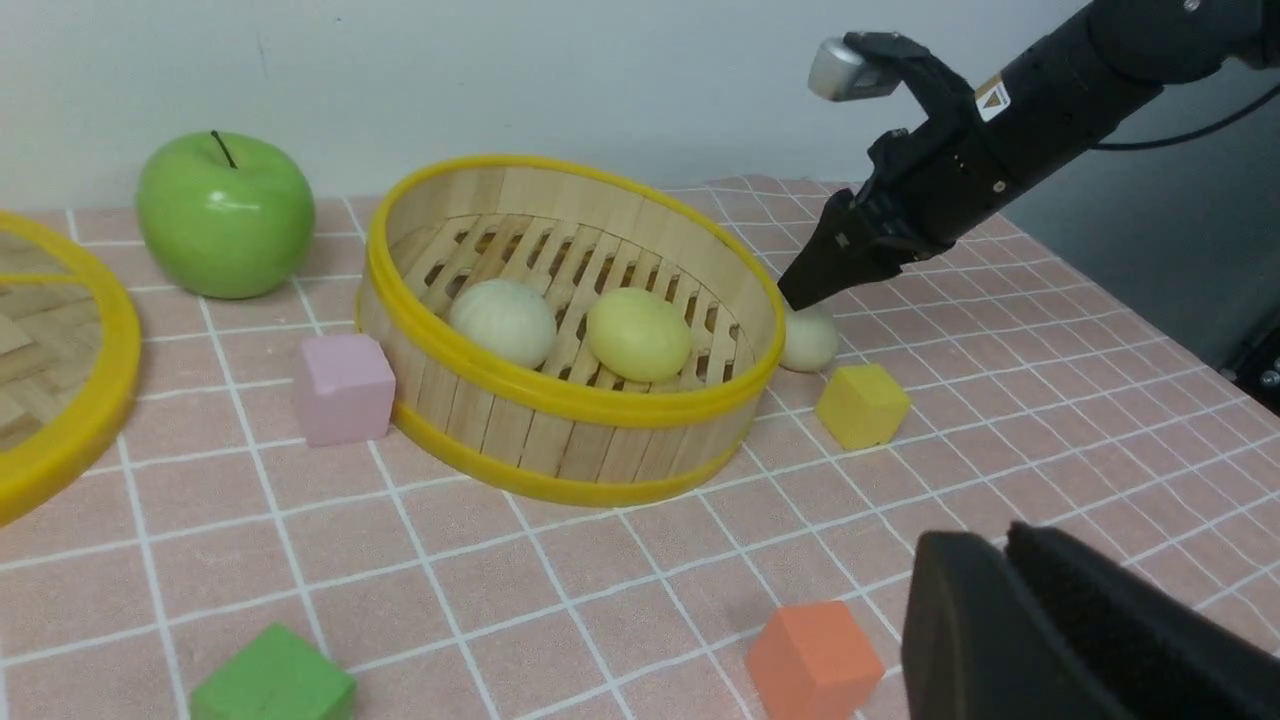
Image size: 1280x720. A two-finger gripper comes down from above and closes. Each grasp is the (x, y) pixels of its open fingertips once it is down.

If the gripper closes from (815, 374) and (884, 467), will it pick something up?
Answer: Yes

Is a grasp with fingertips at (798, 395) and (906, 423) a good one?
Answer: Yes

